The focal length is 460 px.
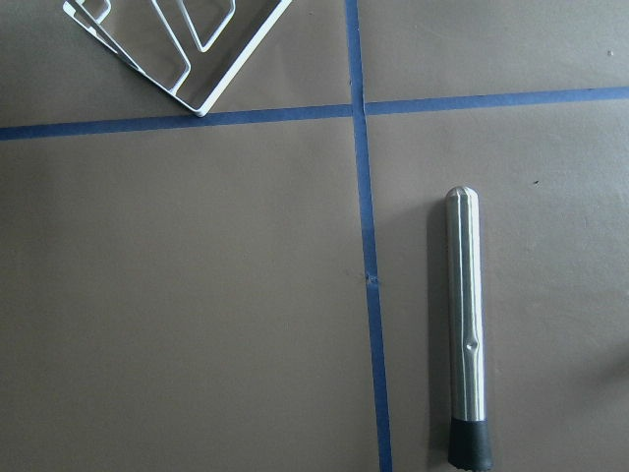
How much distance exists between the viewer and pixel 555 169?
36.4cm

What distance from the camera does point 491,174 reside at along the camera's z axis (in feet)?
1.190

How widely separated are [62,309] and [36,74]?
18.3cm

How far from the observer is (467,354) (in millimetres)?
339

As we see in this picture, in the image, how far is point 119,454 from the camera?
1.146ft

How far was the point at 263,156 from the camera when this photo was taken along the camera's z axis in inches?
14.09

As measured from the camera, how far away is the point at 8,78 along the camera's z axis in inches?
13.88

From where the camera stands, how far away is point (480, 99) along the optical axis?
0.364m

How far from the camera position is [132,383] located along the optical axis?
0.351m

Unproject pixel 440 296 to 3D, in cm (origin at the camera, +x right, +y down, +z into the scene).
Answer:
(9.9, 4.5, 35.9)

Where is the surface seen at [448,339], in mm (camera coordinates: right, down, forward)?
(105, 79, 359)

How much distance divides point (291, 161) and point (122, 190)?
13.3 cm

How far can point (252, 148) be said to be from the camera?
358mm

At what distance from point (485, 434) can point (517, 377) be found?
54mm

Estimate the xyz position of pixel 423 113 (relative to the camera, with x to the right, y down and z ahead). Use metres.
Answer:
(0.086, -0.099, 0.362)

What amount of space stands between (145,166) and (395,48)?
21.7 cm

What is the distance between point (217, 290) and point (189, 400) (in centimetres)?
8.7

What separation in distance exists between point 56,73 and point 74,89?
0.019m
